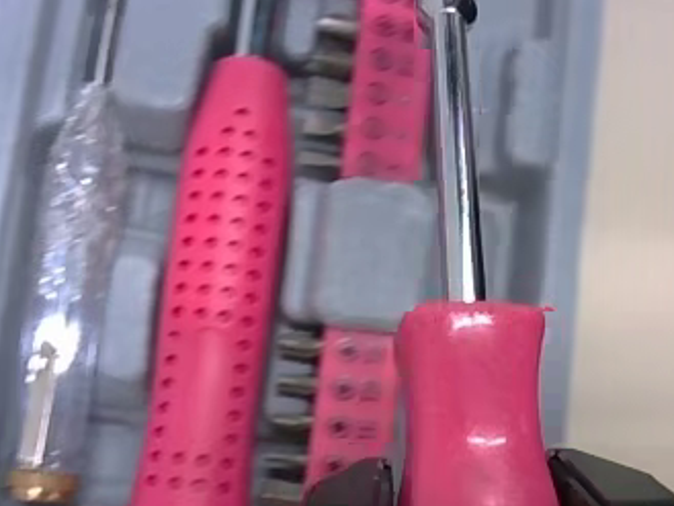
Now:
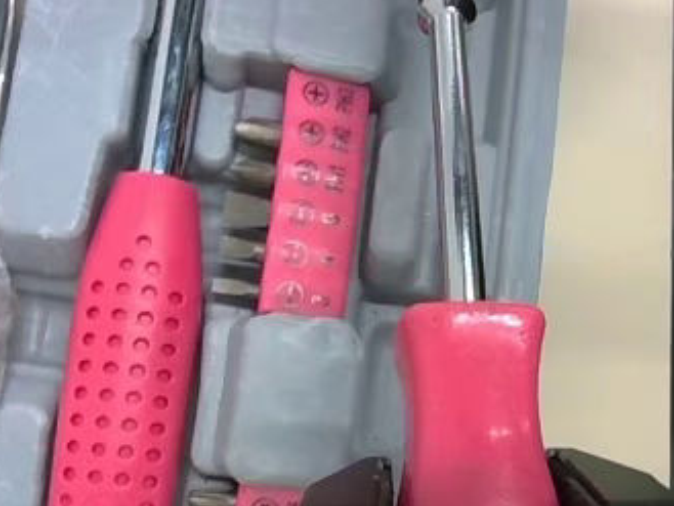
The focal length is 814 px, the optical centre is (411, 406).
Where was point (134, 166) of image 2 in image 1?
[232, 52]
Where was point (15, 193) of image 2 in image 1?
[131, 71]
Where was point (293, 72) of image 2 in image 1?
out of view
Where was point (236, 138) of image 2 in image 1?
[319, 32]
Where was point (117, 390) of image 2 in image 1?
[220, 239]
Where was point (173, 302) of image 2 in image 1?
[267, 166]
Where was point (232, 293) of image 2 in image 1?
[317, 164]
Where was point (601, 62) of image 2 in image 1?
out of view
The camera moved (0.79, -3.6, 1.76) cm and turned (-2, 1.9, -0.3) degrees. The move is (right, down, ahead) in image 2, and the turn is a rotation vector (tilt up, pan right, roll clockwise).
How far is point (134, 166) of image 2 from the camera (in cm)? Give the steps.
In image 1: (232, 52)
Lens distortion: small
Without the rotation = (232, 52) rotated by (2, -1.9, 0.3) degrees = (202, 14)
Shift in y = 14 - 166 = -152 px
Pixels from centre = 14 - 406 = -392 px
Depth = (focal length * move down - pixels from centre * move ahead) / shift = (814 * (-3.6) - (-392) * 1.76) / (-152) = (-2930.4 - (-689.92)) / (-152) = -2240.48 / (-152) = 14.7 cm
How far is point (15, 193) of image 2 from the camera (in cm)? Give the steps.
In image 1: (131, 71)
Lens distortion: small
Without the rotation = (131, 71) rotated by (2, -1.9, 0.3) degrees = (98, 31)
Shift in y = 31 - 193 = -162 px
Pixels from centre = 31 - 406 = -375 px
Depth = (focal length * move down - pixels from centre * move ahead) / shift = (814 * (-3.6) - (-375) * 1.76) / (-162) = (-2930.4 - (-660)) / (-162) = -2270.4 / (-162) = 14.0 cm
